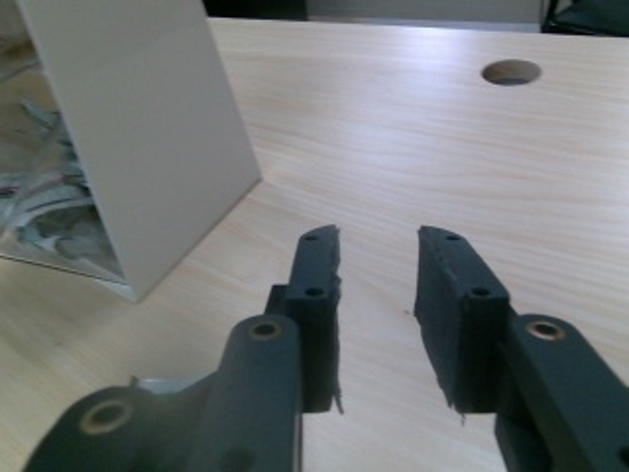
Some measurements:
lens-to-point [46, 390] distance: 23.3 cm.
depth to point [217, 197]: 29.3 cm.
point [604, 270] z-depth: 21.0 cm.
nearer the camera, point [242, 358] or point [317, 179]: Point [242, 358].
